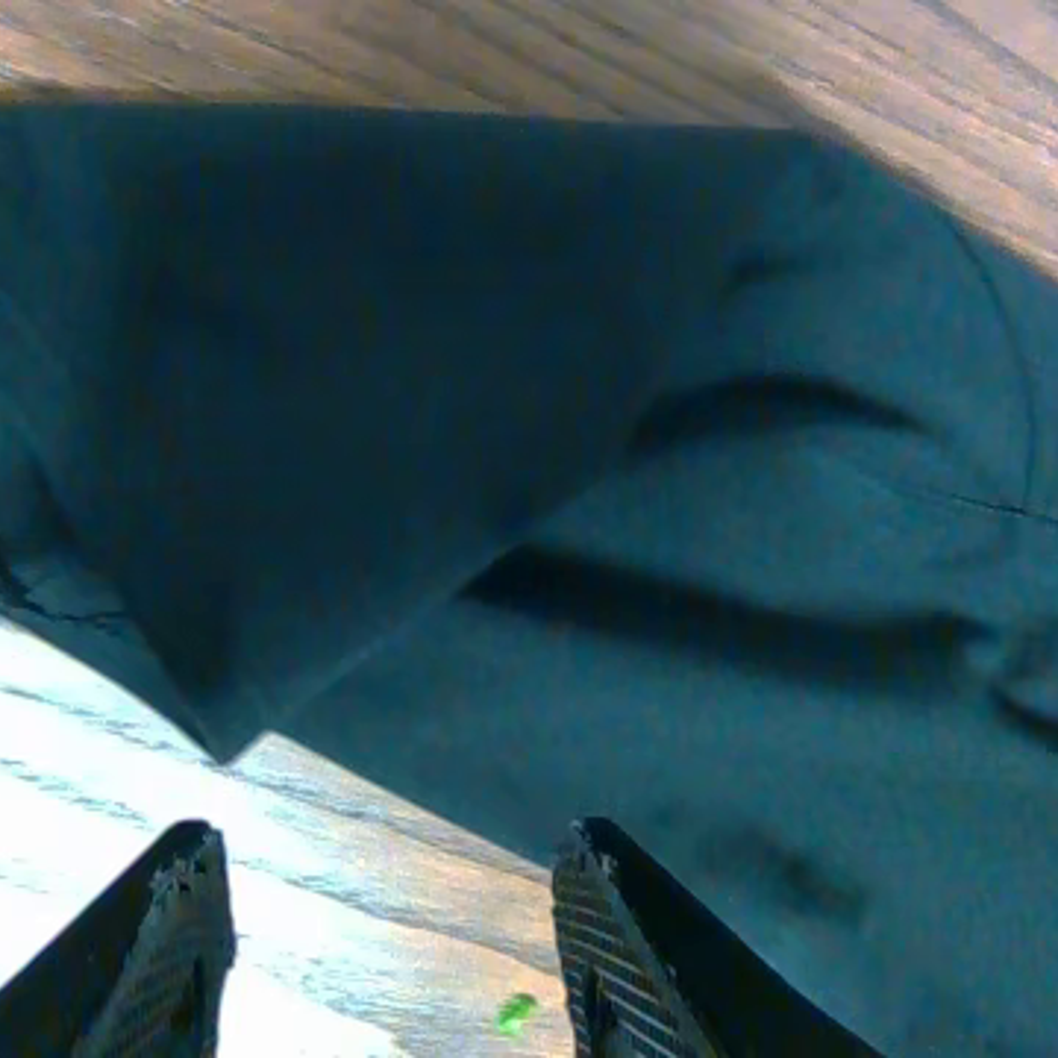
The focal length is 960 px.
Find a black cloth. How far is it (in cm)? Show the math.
Location: (542, 456)
Edges: (437, 809), (733, 133)
Span in pixels = √((733 − 437)² + (809 − 133)²) = 738 px
Real span ≈ 12.1 cm
Depth = focal length × real span ÷ span in pixels = 960 × 12.1 ÷ 738 = 15.7 cm
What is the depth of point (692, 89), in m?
0.15
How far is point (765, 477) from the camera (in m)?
0.16
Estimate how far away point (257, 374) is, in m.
0.14
